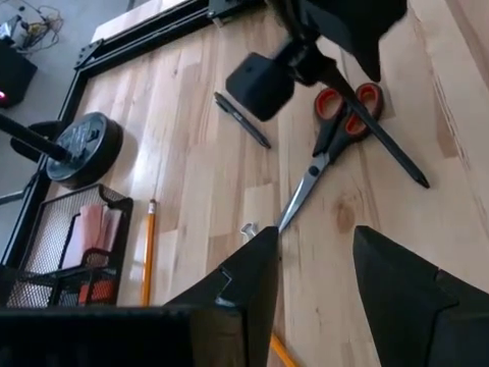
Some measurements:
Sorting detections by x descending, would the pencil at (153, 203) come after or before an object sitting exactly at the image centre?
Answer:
after
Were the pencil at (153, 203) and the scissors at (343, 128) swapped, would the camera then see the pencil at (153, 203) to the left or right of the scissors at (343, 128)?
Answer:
right
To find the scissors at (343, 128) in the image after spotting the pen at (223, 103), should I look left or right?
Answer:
right
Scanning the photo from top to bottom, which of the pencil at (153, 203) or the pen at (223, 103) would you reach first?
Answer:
the pen
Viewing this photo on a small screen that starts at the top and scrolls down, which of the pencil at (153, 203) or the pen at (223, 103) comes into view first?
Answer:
the pen
